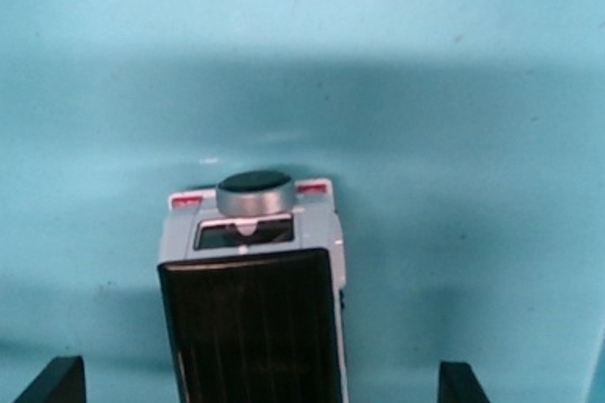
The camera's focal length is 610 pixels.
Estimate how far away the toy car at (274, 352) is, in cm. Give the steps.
True size: about 4.4 cm
Opposite edges: (174, 361), (342, 346)
Apparent size = sqrt((342 - 174)^2 + (361 - 346)^2) = 169 px
Distance = focal length * true size / apparent size = 610 * 4.4 / 169 = 15.9 cm
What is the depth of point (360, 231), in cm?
20.3
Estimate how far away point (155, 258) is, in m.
0.20
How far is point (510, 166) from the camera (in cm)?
19.9
